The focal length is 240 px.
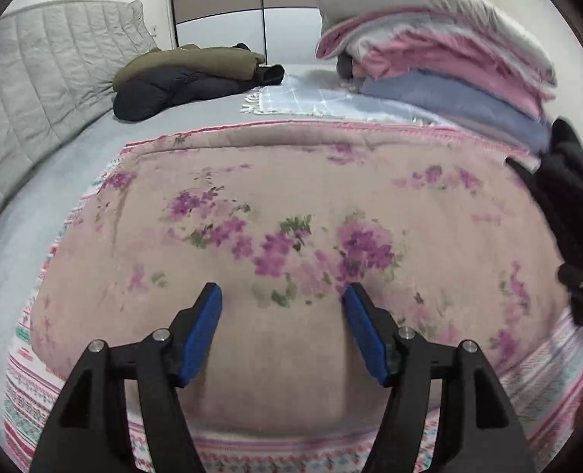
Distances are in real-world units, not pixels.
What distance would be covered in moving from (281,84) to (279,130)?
567mm

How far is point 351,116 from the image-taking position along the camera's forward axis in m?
0.471

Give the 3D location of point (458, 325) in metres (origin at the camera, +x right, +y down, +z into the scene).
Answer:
(0.091, 0.049, 0.097)

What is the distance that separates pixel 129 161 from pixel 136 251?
165 millimetres

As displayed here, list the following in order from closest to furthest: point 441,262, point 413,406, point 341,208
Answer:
point 413,406 → point 441,262 → point 341,208

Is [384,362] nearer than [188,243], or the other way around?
[384,362]

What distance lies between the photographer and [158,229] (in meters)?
0.148

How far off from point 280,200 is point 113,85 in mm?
894

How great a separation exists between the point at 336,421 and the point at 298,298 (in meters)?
0.064

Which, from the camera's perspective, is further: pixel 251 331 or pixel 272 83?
pixel 272 83

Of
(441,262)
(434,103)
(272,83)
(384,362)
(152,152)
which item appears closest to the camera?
(384,362)

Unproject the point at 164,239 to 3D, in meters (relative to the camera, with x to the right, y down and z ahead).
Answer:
(-0.086, 0.003, 0.142)

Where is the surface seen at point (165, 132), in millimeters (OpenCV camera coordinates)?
(-281, -235, 436)

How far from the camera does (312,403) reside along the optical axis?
8.2cm

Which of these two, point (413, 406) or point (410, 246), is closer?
point (413, 406)

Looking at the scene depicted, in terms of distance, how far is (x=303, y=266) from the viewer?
0.424 ft

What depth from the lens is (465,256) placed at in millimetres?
129

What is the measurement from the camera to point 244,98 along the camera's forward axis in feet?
1.850

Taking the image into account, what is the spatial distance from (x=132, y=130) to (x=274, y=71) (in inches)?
18.39

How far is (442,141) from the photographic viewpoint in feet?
0.922

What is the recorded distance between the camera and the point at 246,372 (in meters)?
0.090

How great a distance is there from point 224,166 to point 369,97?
48.4cm

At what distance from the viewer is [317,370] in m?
0.091
